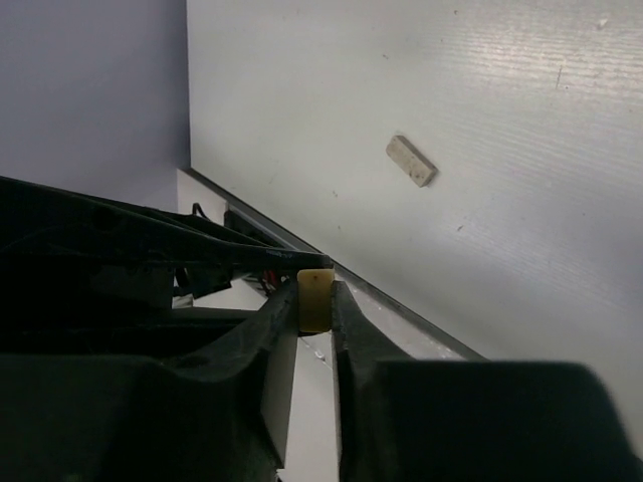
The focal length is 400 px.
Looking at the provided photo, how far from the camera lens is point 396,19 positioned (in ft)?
1.171

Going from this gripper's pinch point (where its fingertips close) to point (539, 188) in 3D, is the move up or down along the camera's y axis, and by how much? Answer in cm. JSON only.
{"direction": "up", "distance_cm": 5.7}

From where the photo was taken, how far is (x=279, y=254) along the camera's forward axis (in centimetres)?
15.1

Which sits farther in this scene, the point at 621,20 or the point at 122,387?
the point at 621,20

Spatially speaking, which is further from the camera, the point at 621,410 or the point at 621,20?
the point at 621,410

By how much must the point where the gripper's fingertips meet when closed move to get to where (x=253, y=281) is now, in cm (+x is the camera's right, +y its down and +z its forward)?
(-12.4, 5.4, 51.6)

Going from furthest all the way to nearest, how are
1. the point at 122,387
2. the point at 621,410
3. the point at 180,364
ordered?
1. the point at 621,410
2. the point at 180,364
3. the point at 122,387

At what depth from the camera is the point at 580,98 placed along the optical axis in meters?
0.266

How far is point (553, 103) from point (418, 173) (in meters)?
0.121

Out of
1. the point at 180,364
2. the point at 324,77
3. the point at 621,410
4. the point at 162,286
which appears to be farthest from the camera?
the point at 324,77

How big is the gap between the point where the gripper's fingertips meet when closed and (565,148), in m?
0.233

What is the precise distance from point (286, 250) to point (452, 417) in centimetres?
12.7

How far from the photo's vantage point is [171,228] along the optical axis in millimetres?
134

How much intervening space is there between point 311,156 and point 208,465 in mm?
453

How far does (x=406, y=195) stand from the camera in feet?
1.289

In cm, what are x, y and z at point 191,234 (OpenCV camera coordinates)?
(-4.9, -0.1, 13.8)

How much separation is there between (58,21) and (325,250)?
20.51 inches

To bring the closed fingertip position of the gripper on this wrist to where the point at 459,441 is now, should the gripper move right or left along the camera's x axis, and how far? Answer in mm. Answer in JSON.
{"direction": "right", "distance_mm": 16}

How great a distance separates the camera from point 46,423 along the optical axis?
1.20 inches

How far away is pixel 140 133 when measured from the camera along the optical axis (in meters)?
0.709

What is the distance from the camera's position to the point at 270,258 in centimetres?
14.8

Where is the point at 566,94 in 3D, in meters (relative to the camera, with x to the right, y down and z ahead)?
(0.164, -0.100, 0.272)

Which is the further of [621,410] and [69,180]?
[69,180]

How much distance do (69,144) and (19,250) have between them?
2.135ft

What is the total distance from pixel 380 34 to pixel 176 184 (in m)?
0.561

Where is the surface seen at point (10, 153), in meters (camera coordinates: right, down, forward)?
(-0.490, -0.130, 0.597)

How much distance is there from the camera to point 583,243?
0.932 feet
